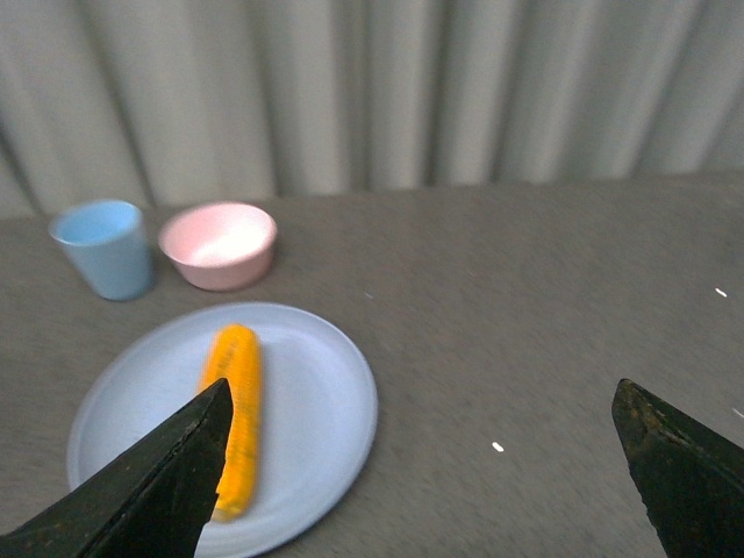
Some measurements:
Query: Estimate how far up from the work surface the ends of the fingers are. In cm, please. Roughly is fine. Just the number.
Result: 25
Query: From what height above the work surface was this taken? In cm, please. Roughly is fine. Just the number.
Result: 33
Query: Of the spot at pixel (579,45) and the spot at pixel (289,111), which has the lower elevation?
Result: spot at pixel (289,111)
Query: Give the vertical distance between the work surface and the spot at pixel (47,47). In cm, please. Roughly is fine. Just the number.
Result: 21
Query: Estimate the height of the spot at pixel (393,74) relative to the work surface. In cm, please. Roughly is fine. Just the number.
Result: 16
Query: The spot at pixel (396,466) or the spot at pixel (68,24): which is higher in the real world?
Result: spot at pixel (68,24)
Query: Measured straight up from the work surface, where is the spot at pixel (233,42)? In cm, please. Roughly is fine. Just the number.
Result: 21
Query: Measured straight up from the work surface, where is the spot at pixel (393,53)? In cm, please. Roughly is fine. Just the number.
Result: 18
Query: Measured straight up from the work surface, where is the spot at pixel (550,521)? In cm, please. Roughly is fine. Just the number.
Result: 0
